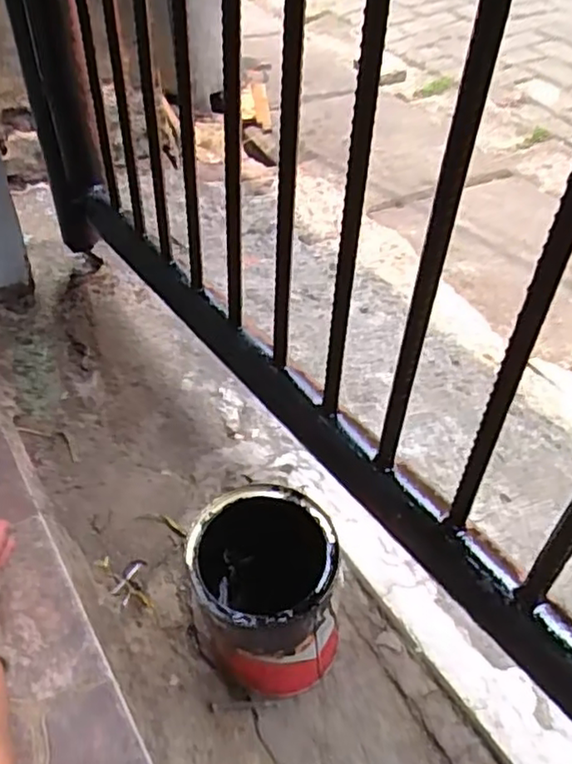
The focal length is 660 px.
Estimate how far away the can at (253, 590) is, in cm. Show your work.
Edge pixels: (263, 483), (263, 698)
Real span ≈ 15.3 cm
Span in the image = 698 − 483 = 215 px
Distance = focal length × real span ÷ span in the image = 660 × 15.3 ÷ 215 = 47.0 cm
